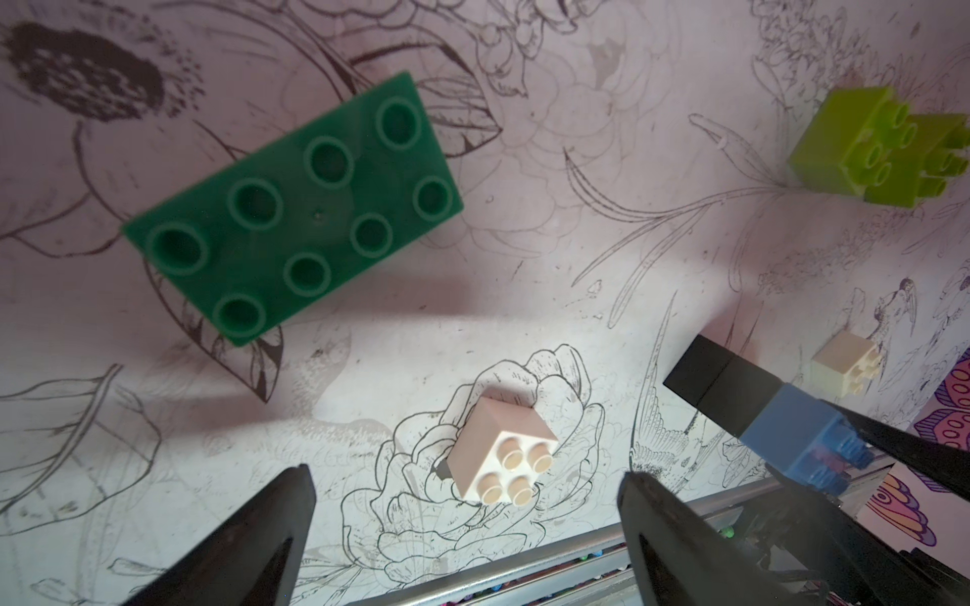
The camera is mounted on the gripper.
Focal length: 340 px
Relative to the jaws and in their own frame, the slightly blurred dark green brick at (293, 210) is 0.036m left, 0.071m up and 0.008m forward.
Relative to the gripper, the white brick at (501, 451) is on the right.
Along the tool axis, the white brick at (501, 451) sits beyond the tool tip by 0.026m.
